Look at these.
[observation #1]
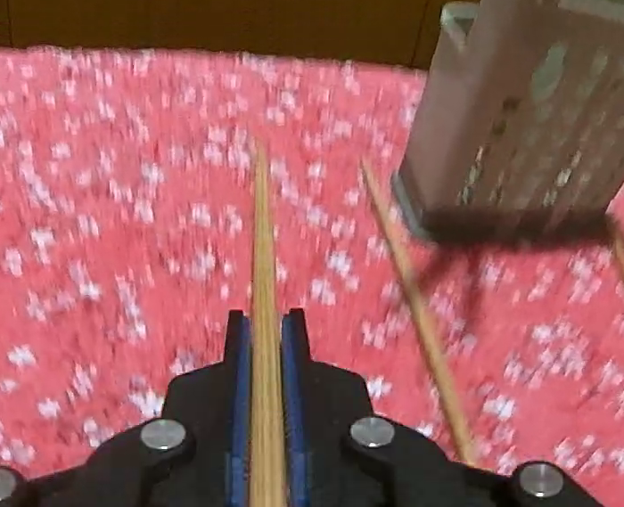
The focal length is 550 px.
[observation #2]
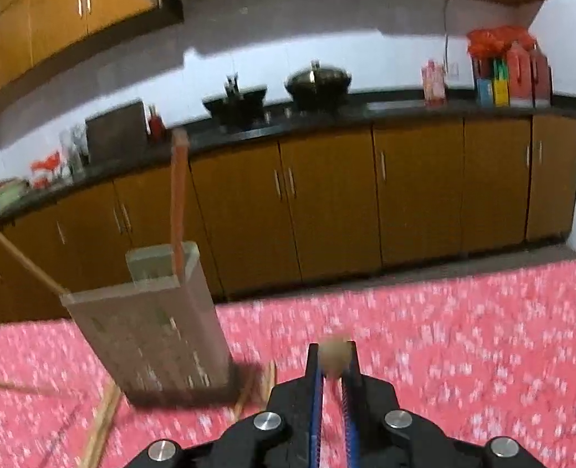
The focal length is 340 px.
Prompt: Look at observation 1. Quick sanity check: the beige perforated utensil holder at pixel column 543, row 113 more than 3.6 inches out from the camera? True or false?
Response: True.

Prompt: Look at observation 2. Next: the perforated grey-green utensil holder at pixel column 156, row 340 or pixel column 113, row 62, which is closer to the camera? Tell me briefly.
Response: The nearer one is the perforated grey-green utensil holder at pixel column 156, row 340.

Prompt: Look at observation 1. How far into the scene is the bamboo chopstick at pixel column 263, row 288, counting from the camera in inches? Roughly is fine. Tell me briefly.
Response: 5 inches from the camera.

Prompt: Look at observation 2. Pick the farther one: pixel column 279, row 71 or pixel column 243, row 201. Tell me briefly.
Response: It's pixel column 279, row 71.

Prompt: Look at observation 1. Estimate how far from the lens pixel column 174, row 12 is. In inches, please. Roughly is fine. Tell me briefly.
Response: The camera is 50 inches from pixel column 174, row 12.

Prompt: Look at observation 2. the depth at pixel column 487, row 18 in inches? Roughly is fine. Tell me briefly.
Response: 60 inches.

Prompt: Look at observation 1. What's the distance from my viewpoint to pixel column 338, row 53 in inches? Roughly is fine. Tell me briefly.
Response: Estimated at 57 inches.

